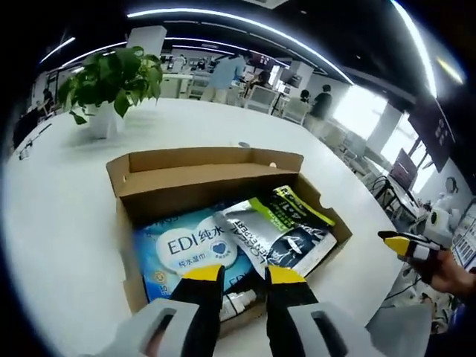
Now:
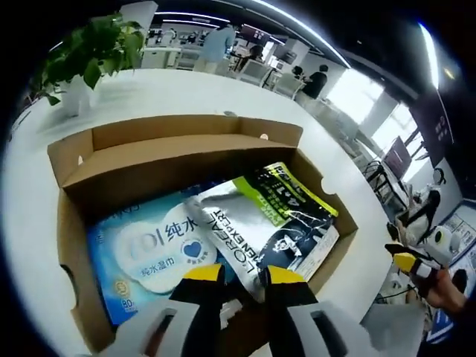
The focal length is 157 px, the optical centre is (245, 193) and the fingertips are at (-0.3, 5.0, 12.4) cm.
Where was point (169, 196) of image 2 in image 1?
[201, 211]
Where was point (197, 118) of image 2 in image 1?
[217, 150]
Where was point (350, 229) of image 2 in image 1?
[346, 235]
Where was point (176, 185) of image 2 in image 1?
[206, 203]
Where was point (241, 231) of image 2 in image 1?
[255, 235]
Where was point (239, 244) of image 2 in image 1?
[254, 244]
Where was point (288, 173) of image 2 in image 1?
[292, 194]
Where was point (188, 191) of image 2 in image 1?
[215, 208]
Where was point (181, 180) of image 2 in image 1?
[210, 199]
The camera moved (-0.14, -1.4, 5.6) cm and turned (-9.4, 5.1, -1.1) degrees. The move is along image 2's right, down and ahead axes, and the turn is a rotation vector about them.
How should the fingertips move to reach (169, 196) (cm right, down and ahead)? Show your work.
In image 1: (201, 211)
Lens distortion: too large to triangulate
Estimated depth ≈ 14.6 cm
Right of the camera ≈ -7.6 cm
Down from the camera ≈ 0.3 cm
Offset = (right, down, depth) - fingertips = (-7.6, 0.3, 14.6) - (-0.3, 5.0, 12.4) = (-7.3, -4.7, 2.2) cm
Is that point where the fingertips would close? no
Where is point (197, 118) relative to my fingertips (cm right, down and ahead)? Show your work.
In image 1: (217, 150)
Lens distortion: too large to triangulate
Estimated depth ≈ 25.3 cm
Right of the camera ≈ -8.7 cm
Down from the camera ≈ -13.7 cm
Offset = (right, down, depth) - fingertips = (-8.7, -13.7, 25.3) - (-0.3, 5.0, 12.4) = (-8.4, -18.7, 12.9) cm
Is that point where the fingertips would close? no
